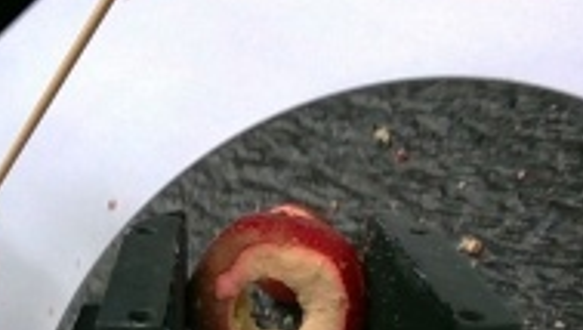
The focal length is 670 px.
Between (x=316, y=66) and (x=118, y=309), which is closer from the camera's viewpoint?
(x=118, y=309)

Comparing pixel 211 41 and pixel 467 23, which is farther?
pixel 211 41

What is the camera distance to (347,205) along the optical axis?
0.739 ft

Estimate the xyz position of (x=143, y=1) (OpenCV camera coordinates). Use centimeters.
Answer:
(-9.4, -10.3, 42.6)

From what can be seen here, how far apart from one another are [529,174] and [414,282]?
0.420ft

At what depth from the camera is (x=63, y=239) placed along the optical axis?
11.82 inches

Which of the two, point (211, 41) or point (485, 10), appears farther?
point (211, 41)

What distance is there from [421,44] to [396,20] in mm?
23

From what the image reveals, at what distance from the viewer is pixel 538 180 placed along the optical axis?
0.646ft

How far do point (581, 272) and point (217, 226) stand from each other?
0.390 ft

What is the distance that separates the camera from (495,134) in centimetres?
21.1

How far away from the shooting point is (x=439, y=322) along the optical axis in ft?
0.25

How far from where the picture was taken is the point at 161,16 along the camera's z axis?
399 mm

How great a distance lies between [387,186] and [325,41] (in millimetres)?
110

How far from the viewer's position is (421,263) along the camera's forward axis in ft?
0.28

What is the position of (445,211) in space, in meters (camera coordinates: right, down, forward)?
(0.046, 0.014, 0.207)

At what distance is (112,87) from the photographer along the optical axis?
37.1cm
